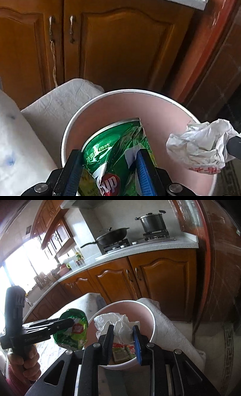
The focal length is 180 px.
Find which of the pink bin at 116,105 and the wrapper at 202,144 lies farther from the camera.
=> The farther one is the pink bin.
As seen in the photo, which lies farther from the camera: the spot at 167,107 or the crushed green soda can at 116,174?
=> I think the spot at 167,107.
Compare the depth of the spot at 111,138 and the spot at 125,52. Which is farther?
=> It's the spot at 125,52.
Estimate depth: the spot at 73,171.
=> The depth is 9.4 centimeters.
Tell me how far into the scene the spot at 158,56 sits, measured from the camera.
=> Depth: 72.3 centimeters.
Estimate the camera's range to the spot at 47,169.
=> Maybe 19.6 centimeters.
